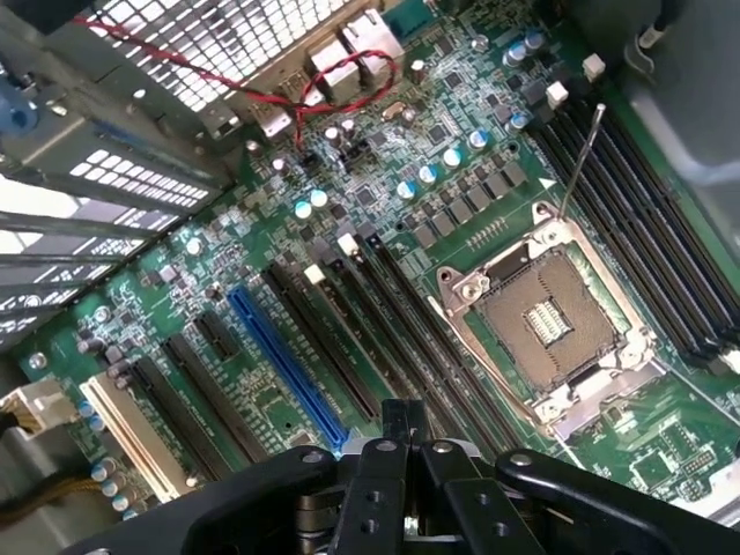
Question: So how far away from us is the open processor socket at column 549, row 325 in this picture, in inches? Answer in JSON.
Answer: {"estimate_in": 8.7}

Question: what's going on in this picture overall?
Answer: a black gripper is reaching in over a green motherboard inside a computer case. the processor socket is open and empty, and there are long slots across the board. metal panels with grilles sit along the upper left.

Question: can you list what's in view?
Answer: there's a green circuit board with an empty processor socket, black, blue and white slots, a twisted red and black wire, metal case panels with grilles, and a black gripper.

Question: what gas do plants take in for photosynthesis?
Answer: carbon dioxide

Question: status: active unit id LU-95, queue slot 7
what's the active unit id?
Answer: LU-95

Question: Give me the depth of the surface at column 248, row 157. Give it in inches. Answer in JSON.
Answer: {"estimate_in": 8.8}

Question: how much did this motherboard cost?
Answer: can't tell from the photo

